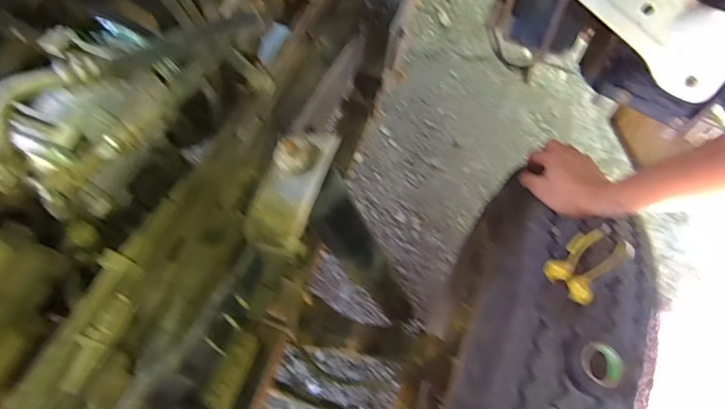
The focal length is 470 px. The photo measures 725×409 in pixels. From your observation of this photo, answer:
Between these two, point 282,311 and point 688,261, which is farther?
point 688,261

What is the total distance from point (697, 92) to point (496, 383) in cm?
46.4

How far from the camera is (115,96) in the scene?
0.467 meters

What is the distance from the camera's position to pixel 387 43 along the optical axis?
94.1cm

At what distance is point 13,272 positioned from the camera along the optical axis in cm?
45.2

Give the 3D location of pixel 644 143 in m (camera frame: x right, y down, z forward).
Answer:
(0.482, -0.104, 0.800)

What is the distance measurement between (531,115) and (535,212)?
3.380ft

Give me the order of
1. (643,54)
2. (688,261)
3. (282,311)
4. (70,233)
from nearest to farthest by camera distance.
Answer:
(70,233) → (643,54) → (282,311) → (688,261)

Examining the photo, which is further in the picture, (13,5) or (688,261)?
(688,261)

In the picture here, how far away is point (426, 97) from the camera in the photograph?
1552 mm

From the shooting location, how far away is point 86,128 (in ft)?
1.476

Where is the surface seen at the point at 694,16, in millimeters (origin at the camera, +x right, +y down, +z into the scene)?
(410, -232, 578)

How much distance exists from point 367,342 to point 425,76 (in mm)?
1010

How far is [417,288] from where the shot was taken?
129.5 cm

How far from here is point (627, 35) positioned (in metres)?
0.621

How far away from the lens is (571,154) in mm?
626

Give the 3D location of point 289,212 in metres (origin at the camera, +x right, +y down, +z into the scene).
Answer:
(-0.081, 0.009, 0.527)

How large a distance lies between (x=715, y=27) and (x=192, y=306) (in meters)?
0.714

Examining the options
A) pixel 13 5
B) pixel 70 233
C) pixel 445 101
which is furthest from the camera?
pixel 445 101

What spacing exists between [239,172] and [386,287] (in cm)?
29.4

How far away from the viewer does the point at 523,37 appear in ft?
2.252

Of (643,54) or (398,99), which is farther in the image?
(398,99)

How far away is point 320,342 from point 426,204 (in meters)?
0.588
